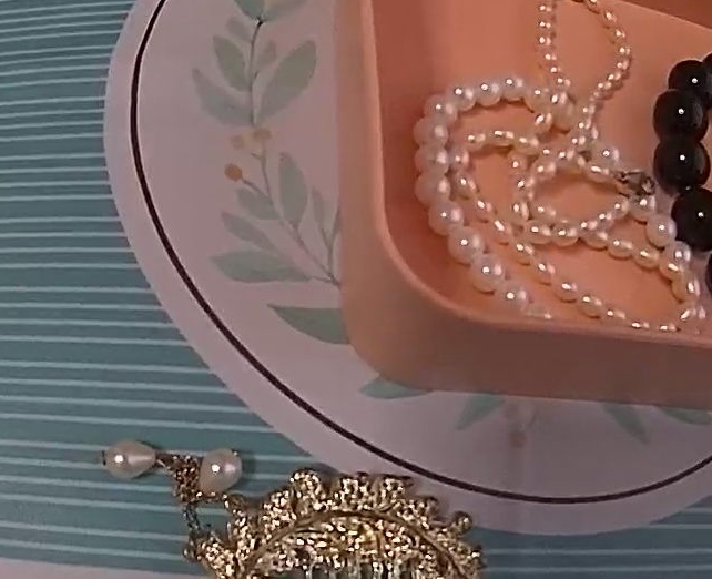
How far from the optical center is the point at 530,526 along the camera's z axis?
0.438ft

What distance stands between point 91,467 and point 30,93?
95 mm

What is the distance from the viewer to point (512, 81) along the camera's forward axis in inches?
6.41

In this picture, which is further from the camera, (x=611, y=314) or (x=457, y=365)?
(x=611, y=314)

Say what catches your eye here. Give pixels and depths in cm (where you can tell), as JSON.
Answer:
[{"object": "ornate gold hair comb", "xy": [353, 540], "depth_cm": 12.5}, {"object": "white pearl necklace", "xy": [529, 183]}, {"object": "glossy black bead bracelet", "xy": [698, 183]}]

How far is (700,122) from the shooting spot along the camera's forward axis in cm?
16.3

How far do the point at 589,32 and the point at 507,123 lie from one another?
0.052 meters

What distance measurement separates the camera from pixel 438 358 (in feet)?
0.390

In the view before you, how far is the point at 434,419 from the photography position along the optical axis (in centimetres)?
13.8

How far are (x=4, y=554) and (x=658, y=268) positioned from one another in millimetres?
160

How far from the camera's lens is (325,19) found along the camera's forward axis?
0.172m

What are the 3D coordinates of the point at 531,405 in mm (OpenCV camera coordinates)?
(38, 23, 143)

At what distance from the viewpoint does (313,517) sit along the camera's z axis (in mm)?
125

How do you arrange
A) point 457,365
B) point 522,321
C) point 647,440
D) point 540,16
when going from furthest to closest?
point 540,16, point 647,440, point 457,365, point 522,321

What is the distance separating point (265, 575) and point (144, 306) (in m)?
0.060

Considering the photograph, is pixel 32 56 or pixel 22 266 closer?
pixel 22 266

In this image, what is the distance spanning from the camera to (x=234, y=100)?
0.520ft

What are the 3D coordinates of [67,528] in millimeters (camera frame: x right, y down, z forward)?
(-56, 46, 119)
